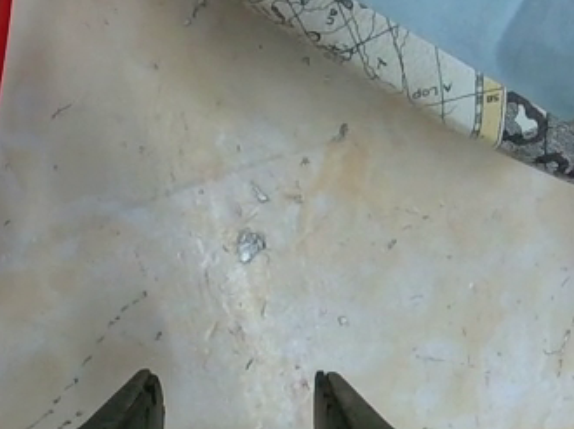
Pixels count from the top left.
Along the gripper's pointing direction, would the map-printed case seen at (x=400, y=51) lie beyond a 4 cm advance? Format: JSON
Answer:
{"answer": true}
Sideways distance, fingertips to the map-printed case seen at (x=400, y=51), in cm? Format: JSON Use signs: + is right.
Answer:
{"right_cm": 3.5}
